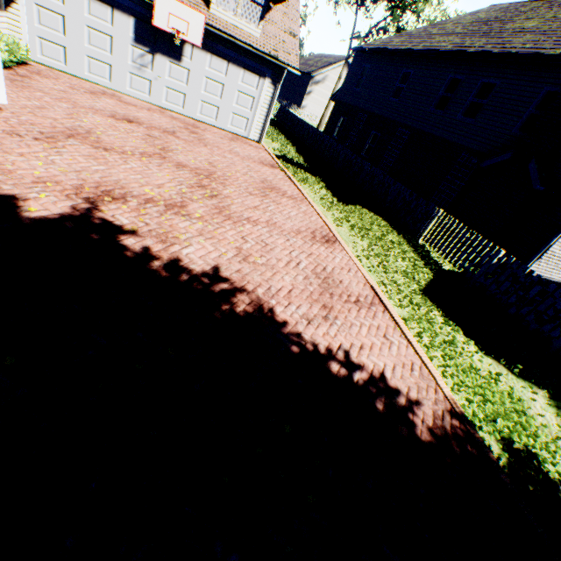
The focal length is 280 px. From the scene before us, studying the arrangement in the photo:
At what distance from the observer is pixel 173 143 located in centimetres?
939

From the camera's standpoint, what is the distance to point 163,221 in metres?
5.61

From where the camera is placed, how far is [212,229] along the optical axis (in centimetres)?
609

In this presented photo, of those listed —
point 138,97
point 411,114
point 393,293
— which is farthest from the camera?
point 411,114

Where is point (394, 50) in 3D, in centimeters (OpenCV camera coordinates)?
(702, -1411, 1720)

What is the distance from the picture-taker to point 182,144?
9.70m

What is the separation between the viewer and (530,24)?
13078 mm

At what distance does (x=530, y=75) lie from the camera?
35.6 ft

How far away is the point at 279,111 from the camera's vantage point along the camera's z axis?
2647 centimetres

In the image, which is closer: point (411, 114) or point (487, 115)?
point (487, 115)

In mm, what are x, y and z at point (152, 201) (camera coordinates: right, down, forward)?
(-2744, -1707, 6035)

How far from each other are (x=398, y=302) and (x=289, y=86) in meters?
58.3

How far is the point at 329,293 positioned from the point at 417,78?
1672 cm

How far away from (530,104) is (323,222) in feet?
31.7

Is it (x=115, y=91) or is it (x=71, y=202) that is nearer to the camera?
(x=71, y=202)

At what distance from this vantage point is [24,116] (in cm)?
679

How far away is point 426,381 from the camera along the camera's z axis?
5164 mm

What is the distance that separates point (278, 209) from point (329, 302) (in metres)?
3.84

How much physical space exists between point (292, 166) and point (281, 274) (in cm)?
889

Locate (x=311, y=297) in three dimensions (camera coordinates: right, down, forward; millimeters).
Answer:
(628, 345, 5664)

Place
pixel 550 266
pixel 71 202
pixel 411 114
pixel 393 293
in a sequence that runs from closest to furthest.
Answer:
pixel 71 202 → pixel 393 293 → pixel 550 266 → pixel 411 114

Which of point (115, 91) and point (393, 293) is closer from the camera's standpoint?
point (393, 293)

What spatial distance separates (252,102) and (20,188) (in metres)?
11.4
